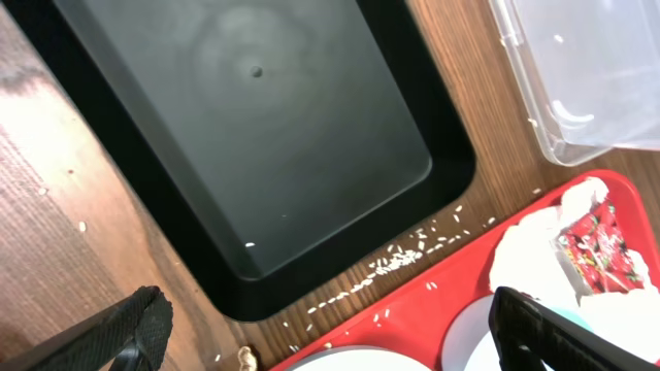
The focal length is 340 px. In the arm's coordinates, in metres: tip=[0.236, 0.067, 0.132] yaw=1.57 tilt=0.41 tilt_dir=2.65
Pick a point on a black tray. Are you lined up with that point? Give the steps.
Black tray: pixel (283, 137)
Going straight down, the gripper lands at: (287, 214)
Error right in the image ~ -0.003 m
Error up in the image ~ 0.053 m
Image right, in the arm's axes = (cos(yaw), sin(yaw)) = (cos(1.57), sin(1.57)) = (0.001, 1.000)
Image up, in the arm's axes = (-sin(yaw), cos(yaw)) = (-1.000, 0.001)
Move = error right * image right + error up * image up = -0.003 * (0.001, 1.000) + 0.053 * (-1.000, 0.001) = (-0.053, -0.003) m
New position = tip + move = (0.236, 0.067) + (-0.053, -0.003) = (0.183, 0.064) m
Length of the move = sqrt((-0.053)**2 + (-0.003)**2) = 0.053 m
Lined up (within 0.02 m)? 0.053 >= 0.02, so no
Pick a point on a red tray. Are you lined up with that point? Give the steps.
Red tray: pixel (425, 309)
Going straight down, the gripper lands at: (287, 214)
Error right in the image ~ 0.110 m
Error up in the image ~ -0.080 m
Image right, in the arm's axes = (cos(yaw), sin(yaw)) = (cos(1.57), sin(1.57)) = (0.001, 1.000)
Image up, in the arm's axes = (-sin(yaw), cos(yaw)) = (-1.000, 0.001)
Move = error right * image right + error up * image up = 0.110 * (0.001, 1.000) + (-0.080) * (-1.000, 0.001) = (0.080, 0.110) m
New position = tip + move = (0.236, 0.067) + (0.080, 0.110) = (0.316, 0.177) m
Length of the move = sqrt(0.080**2 + 0.110**2) = 0.136 m
Lined up (within 0.02 m)? 0.136 >= 0.02, so no
